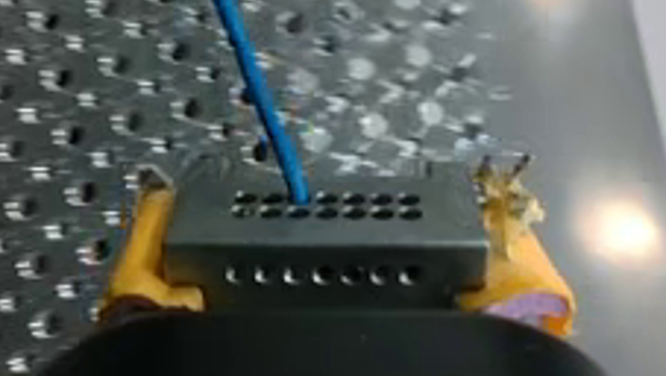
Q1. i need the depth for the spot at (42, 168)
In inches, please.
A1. around 11.6 in

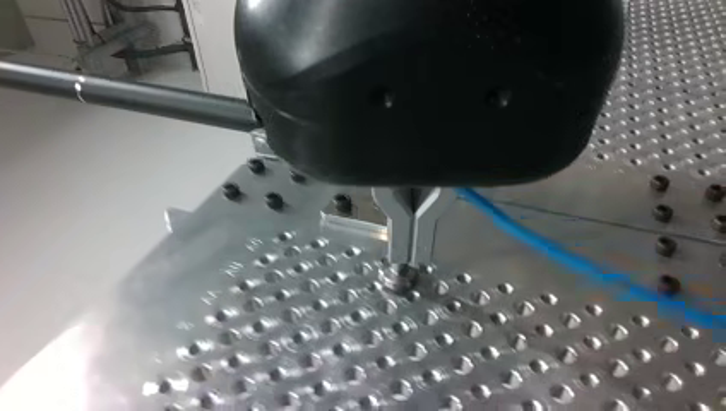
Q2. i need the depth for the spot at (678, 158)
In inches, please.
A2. around 13.3 in

